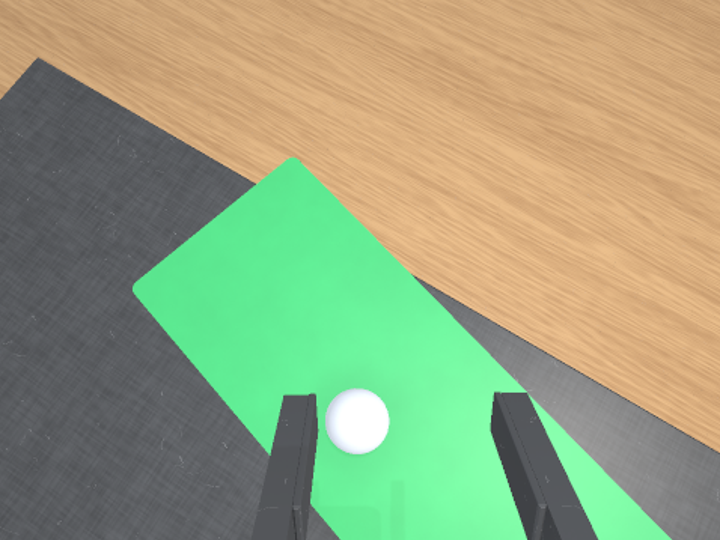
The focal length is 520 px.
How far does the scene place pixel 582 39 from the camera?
5.680 feet

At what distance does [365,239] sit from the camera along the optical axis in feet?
1.74

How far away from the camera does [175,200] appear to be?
1.775 ft

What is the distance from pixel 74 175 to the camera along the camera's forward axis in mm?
548

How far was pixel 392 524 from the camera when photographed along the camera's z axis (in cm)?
45.6

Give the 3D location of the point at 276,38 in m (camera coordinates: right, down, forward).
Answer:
(-0.275, -0.757, 1.720)

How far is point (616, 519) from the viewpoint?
460 millimetres

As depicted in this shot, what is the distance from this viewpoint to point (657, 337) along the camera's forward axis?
4.785ft

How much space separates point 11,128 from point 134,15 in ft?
4.63

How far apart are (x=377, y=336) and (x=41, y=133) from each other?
42.5 cm

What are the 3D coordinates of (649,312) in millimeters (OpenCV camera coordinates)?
(825, 123, 1479)

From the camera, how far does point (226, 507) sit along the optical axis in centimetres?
45.8

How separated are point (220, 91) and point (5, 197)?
4.030ft
